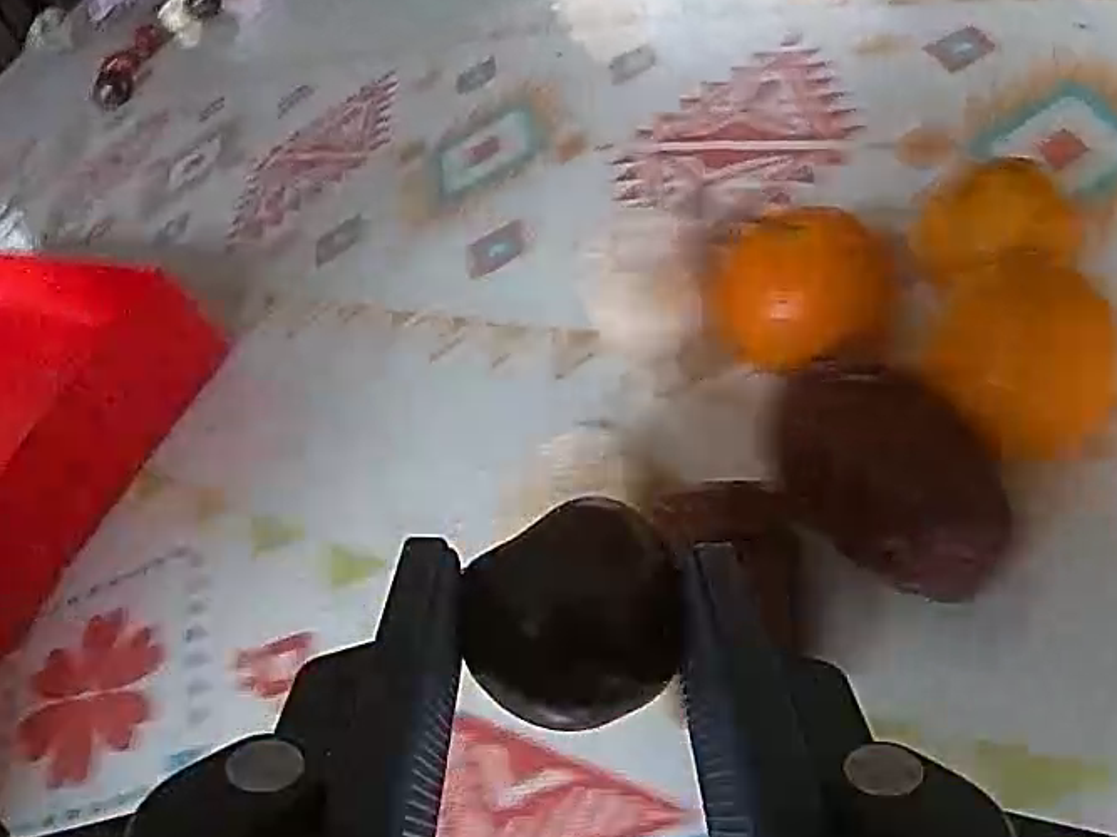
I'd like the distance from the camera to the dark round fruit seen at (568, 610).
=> about 4.3 inches
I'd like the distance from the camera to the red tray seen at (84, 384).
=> about 10.8 inches
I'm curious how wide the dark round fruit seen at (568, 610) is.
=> about 1.1 inches
